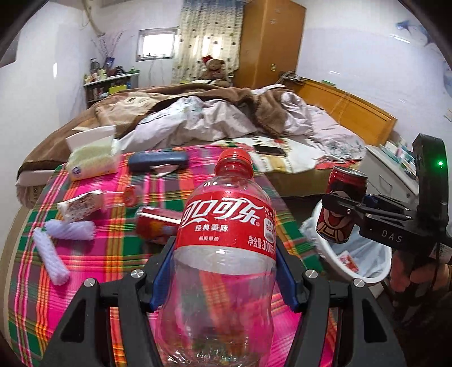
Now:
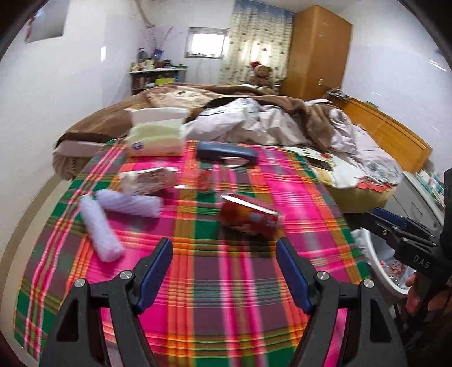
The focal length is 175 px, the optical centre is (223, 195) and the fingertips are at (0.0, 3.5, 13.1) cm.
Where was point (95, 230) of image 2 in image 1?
[46, 259]
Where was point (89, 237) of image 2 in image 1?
[45, 266]
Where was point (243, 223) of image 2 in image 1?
[158, 237]
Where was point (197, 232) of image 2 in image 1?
[124, 248]
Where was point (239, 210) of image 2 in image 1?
[152, 225]
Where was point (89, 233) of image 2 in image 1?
[44, 262]
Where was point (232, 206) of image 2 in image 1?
[146, 222]
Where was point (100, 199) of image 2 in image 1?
[48, 230]
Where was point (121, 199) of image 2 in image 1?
[61, 228]
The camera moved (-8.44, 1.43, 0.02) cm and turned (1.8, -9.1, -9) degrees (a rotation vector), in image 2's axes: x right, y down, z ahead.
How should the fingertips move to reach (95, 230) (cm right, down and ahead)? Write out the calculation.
In image 1: (46, 259)
Lens distortion: too large to triangulate
Depth ≈ 17.8 cm
Right of the camera ≈ -16.5 cm
Down from the camera ≈ 4.4 cm
Offset = (right, down, depth) − fingertips = (-16.5, 4.4, 17.8) − (0.0, 3.5, 13.1) = (-16.5, 0.9, 4.7) cm
Between the fingers? no
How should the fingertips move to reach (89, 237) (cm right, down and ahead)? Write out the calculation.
In image 1: (45, 266)
Lens distortion: too large to triangulate
Depth ≈ 19.6 cm
Right of the camera ≈ -19.8 cm
Down from the camera ≈ 6.2 cm
Offset = (right, down, depth) − fingertips = (-19.8, 6.2, 19.6) − (0.0, 3.5, 13.1) = (-19.8, 2.7, 6.5) cm
Between the fingers? no
